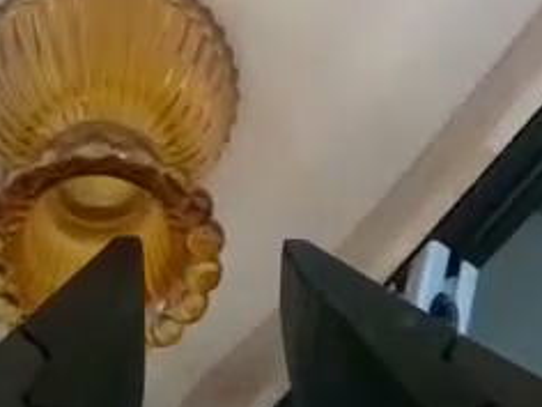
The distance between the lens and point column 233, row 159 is 25.3 centimeters.
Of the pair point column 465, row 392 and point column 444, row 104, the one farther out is point column 444, row 104.
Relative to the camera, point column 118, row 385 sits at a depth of 7.5 centimeters.
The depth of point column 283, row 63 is 24.1 centimeters.
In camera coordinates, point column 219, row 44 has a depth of 21.9 centimeters.
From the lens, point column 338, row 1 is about 23.6 centimeters away.
